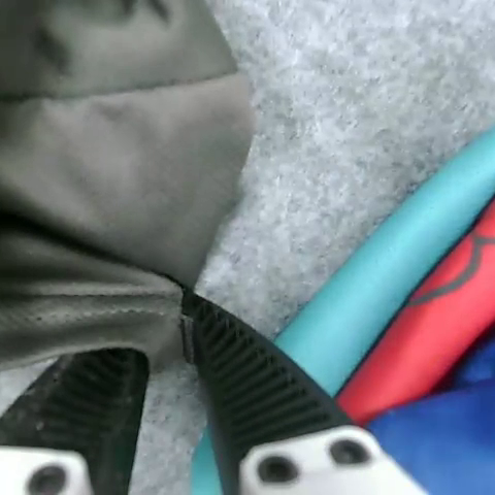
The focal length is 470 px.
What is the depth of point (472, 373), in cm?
10.3
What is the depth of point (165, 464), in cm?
13.4
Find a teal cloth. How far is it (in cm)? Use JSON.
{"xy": [328, 339], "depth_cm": 11.7}
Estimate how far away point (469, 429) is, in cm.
8.4
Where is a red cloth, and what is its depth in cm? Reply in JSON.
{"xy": [493, 273], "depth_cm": 10.2}
